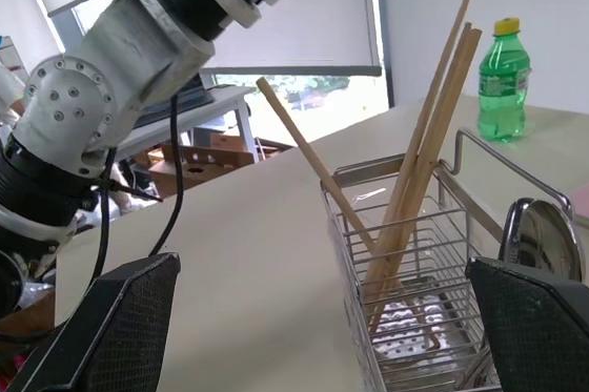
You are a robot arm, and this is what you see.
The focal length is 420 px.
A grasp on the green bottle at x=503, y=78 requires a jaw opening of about 6.6 cm.
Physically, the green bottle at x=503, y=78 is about 16.5 cm in length.
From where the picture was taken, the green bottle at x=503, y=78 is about 57.5 cm away.
